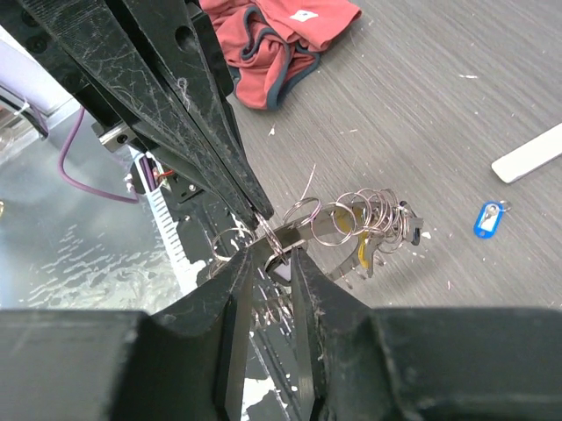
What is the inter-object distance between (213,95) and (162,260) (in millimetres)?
439

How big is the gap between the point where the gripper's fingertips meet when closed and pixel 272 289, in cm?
32.7

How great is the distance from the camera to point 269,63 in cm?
55.9

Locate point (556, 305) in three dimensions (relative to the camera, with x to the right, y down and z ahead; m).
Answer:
(0.299, 0.098, 0.365)

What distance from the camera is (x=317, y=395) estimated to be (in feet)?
0.226

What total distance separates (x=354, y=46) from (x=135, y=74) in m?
0.518

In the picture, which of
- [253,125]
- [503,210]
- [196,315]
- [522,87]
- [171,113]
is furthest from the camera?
[253,125]

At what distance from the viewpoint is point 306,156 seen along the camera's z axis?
0.518 metres

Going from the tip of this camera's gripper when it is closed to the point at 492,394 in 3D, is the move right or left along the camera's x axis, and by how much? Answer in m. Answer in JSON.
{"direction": "right", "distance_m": 0.021}

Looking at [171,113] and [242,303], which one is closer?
[242,303]

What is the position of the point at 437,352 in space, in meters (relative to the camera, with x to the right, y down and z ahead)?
(0.015, 0.013, 0.032)

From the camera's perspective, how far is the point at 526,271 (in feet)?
1.256

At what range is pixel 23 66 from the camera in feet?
2.143

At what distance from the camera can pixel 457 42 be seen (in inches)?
19.80

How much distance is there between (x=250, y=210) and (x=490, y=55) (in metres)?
0.505

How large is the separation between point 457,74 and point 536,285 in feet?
0.989

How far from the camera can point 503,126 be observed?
1.453 ft

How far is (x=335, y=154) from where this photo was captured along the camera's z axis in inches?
19.83

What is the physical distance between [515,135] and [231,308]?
1.594 feet

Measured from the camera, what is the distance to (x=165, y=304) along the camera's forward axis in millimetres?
504

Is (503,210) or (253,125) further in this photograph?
(253,125)

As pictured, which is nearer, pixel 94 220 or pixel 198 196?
pixel 198 196

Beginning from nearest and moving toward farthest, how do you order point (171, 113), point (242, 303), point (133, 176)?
point (242, 303) → point (171, 113) → point (133, 176)

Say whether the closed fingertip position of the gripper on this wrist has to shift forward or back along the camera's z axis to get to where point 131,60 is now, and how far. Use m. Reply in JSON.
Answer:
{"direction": "back", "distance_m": 0.025}

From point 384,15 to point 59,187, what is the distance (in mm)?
664

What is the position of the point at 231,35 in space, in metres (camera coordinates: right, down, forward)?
(-0.076, -0.304, 0.582)

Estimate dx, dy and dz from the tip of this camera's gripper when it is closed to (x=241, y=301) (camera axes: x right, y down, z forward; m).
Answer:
(-0.008, 0.009, -0.043)
